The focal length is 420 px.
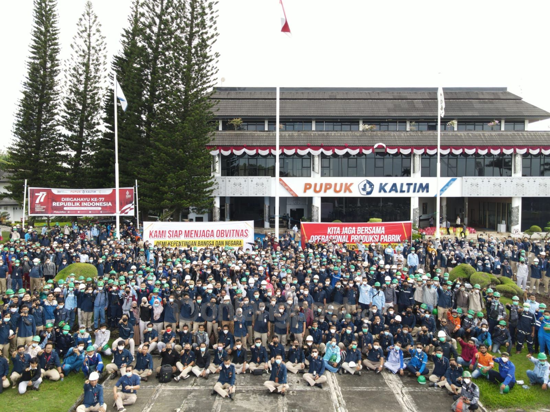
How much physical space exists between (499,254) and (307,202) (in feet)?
54.5

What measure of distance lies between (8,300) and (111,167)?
62.9 feet

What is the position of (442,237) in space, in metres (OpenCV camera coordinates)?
(9.15, 1.72, 22.77)

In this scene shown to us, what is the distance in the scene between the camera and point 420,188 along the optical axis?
2877 centimetres

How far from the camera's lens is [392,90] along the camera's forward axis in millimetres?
34562

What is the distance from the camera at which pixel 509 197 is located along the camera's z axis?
29281 millimetres

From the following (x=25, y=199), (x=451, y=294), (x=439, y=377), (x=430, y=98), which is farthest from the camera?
(x=430, y=98)

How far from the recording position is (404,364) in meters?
9.89

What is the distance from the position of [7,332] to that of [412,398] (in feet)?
30.1

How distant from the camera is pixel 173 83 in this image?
25.9 meters

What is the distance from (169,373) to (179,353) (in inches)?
20.5

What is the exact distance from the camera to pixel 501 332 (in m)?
10.4

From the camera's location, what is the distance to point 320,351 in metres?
10.4

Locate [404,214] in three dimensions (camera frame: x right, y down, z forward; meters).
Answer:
(9.26, 0.58, 29.91)

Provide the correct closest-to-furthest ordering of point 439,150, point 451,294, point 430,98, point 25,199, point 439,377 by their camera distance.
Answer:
point 439,377 < point 451,294 < point 439,150 < point 25,199 < point 430,98

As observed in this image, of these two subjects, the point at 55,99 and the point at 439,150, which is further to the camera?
the point at 55,99

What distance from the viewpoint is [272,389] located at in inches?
346

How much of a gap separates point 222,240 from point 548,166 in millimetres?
24807

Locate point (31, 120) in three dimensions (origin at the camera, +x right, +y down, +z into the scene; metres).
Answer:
(-17.12, -6.04, 29.34)

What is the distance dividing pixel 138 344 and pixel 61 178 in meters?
22.2

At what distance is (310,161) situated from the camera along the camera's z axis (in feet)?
96.7

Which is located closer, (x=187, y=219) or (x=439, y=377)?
(x=439, y=377)
